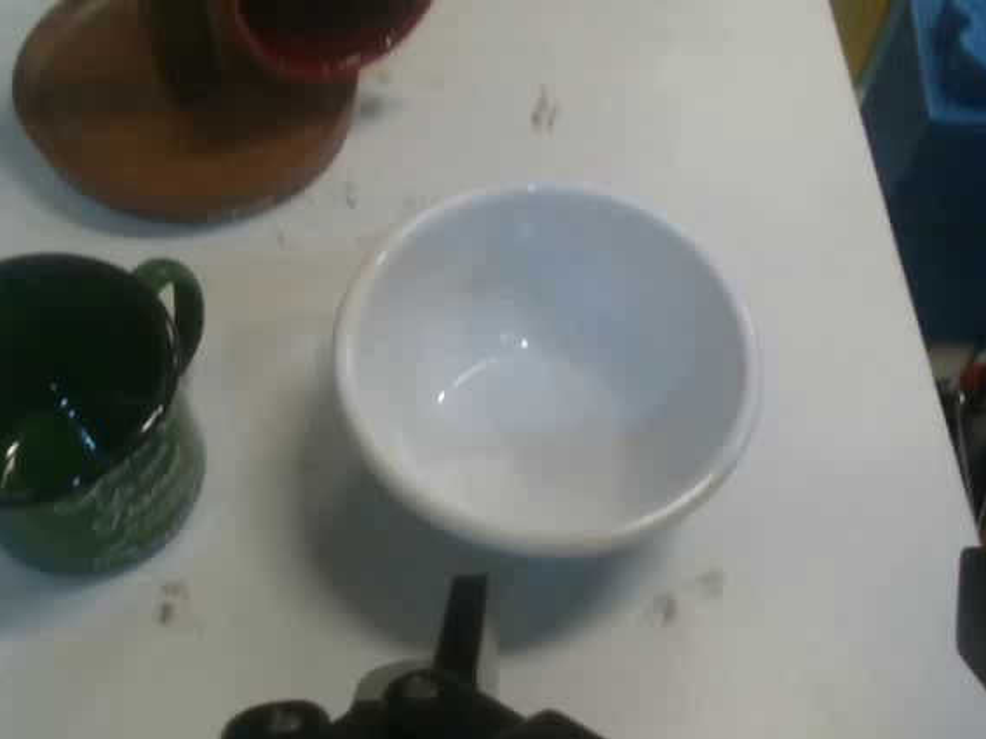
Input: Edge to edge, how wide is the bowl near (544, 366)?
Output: 136 mm
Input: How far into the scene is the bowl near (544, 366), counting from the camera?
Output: Close to 411 mm.
